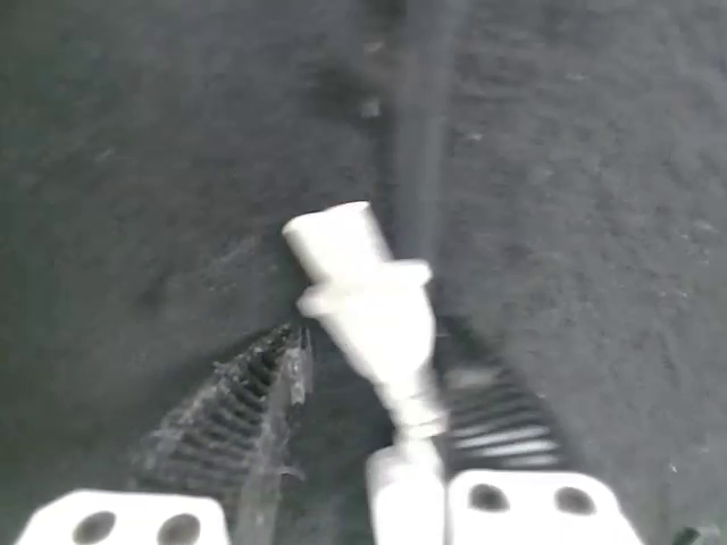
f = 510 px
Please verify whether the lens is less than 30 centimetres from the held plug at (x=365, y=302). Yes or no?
yes

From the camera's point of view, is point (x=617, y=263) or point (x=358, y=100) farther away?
point (x=617, y=263)

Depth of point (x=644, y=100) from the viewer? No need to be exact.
~11 centimetres

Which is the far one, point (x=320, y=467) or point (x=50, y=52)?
point (x=320, y=467)

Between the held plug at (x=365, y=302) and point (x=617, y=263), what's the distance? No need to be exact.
~6 centimetres

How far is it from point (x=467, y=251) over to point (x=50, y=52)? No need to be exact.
~9 centimetres

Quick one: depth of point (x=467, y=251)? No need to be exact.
~11 centimetres

